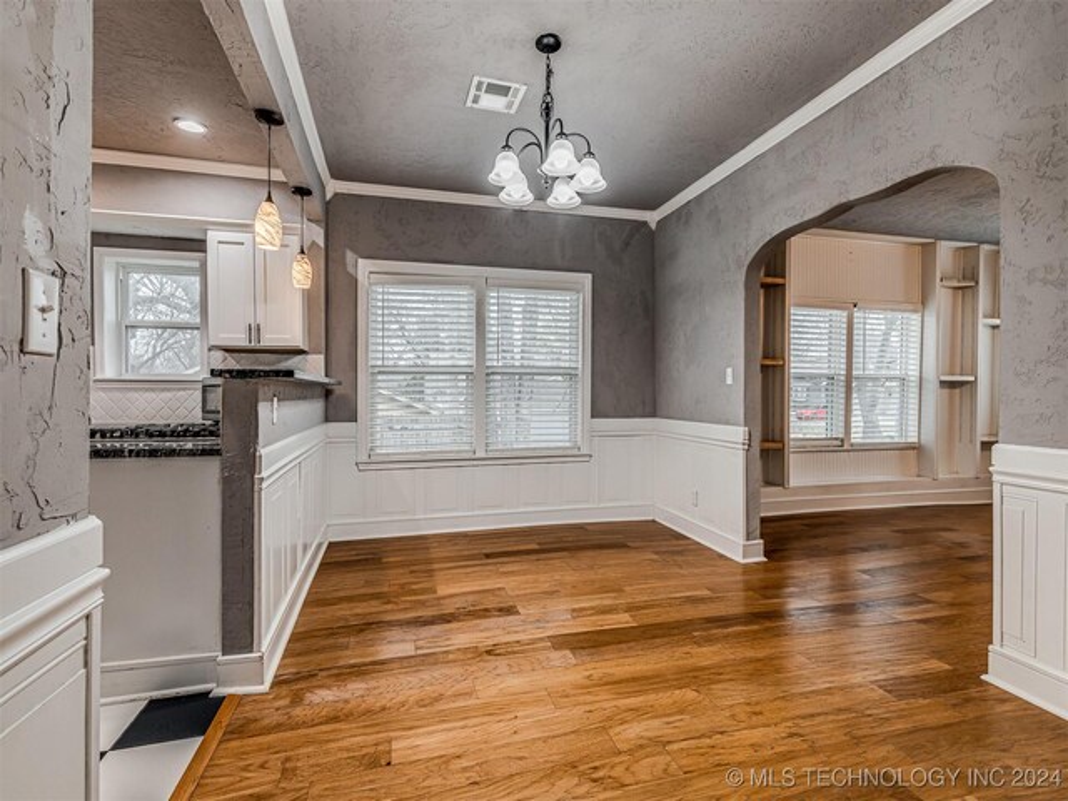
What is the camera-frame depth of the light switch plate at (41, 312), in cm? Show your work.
Opposite edges: (41, 270), (40, 355)
Actual span parallel to the image plane ~ 12.3 cm
Apparent span = sqrt((41 - 40)**2 + (355 - 270)**2) = 85 px
Focal length ~ 530 px
Depth = focal length * actual span / apparent span = 530 * 12.3 / 85 = 76.7 cm
